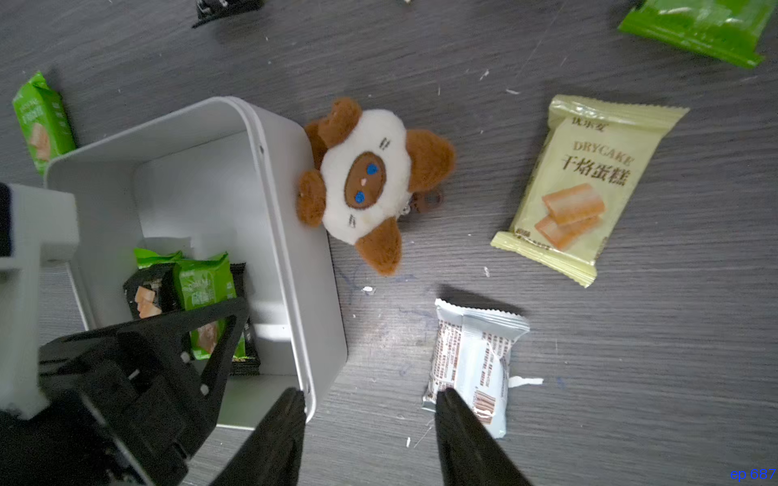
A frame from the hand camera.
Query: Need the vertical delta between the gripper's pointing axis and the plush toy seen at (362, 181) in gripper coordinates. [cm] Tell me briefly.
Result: Shift 5.0 cm up to line up.
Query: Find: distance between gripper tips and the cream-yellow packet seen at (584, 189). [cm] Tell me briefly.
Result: 13.7 cm in a straight line.
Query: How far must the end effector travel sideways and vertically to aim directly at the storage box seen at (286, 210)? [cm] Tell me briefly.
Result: Adjust 5.2 cm to the left and 3.6 cm up.
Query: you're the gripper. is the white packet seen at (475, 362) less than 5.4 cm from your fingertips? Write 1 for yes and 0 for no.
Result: 0
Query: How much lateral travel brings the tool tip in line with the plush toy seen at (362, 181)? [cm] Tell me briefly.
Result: Maybe 1.0 cm to the left.
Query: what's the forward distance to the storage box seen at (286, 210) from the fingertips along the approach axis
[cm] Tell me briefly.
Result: 8.0 cm or so.
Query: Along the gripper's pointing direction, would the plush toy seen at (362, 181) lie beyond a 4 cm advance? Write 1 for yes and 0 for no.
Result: 1
